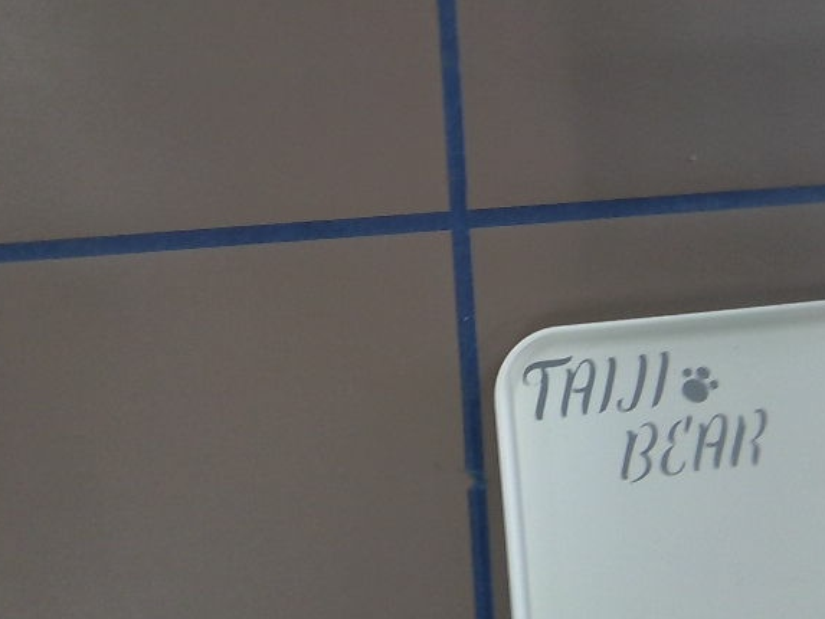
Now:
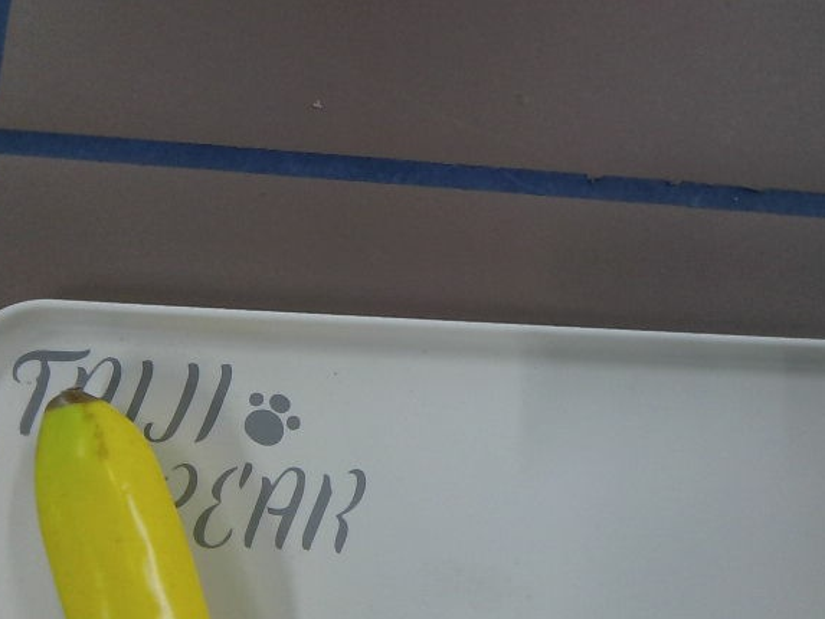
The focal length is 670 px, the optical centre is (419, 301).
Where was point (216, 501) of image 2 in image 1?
[672, 444]
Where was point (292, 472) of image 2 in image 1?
[718, 417]
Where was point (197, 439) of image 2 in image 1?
[653, 405]
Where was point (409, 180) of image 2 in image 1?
[764, 205]
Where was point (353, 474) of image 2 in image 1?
[758, 412]
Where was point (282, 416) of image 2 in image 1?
[706, 381]
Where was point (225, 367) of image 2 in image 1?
[663, 354]
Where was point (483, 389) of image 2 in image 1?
out of view
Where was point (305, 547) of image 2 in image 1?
[734, 465]
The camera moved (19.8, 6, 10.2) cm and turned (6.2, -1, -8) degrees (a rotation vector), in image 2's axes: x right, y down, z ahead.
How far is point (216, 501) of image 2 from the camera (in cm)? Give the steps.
In image 1: (672, 444)
Lens distortion: small
Corrected for the turn = (672, 444) rotated by (-6.2, 1, 8) degrees = (665, 559)
Shift in x = 665 - 216 = 449 px
Pixels from centre = 665 - 419 = 246 px
Depth = (focal length * move right - pixels from centre * move ahead) / shift = (670 * 19.8 - 246 * 10.2) / 449 = (13266 - 2509.2) / 449 = 10756.8 / 449 = 24.0 cm
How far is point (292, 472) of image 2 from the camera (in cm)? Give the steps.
In image 1: (718, 417)
Lens distortion: small
Corrected for the turn = (718, 417) rotated by (-6.2, 1, 8) degrees = (716, 538)
Shift in x = 716 - 292 = 424 px
Pixels from centre = 716 - 419 = 297 px
Depth = (focal length * move right - pixels from centre * move ahead) / shift = (670 * 19.8 - 297 * 10.2) / 424 = (13266 - 3029.4) / 424 = 10236.6 / 424 = 24.1 cm
